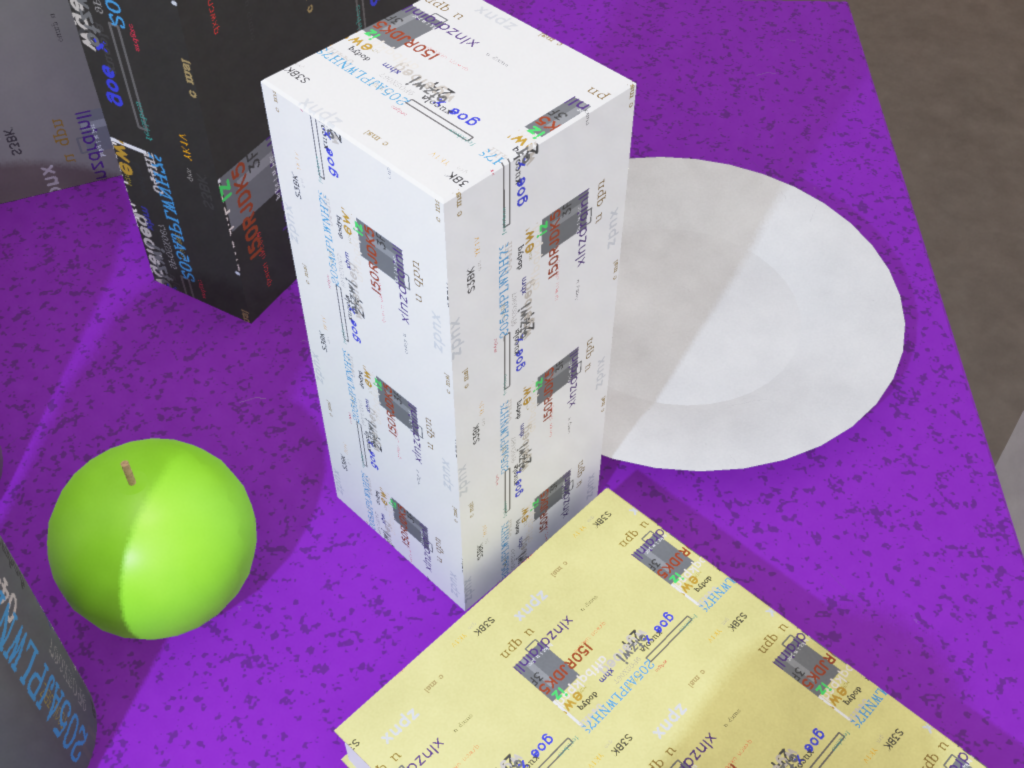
What's the z-distance of the plate at 741,320 from the camera?
Answer:
0.513 meters
What's the z-distance of the spot at pixel 189,597 from the camera?
Answer:
0.380 meters
What's the z-distance of the box at 457,275 from the camera?
Answer:
0.301 meters
What's the z-distance of the spot at pixel 364,611 from the camera?
Answer:
0.421 meters
What's the z-distance of the spot at pixel 739,742 from the camera?
Answer:
0.365 meters
What's the z-distance of the spot at pixel 420,311 from the camera?
Answer:
0.319 meters
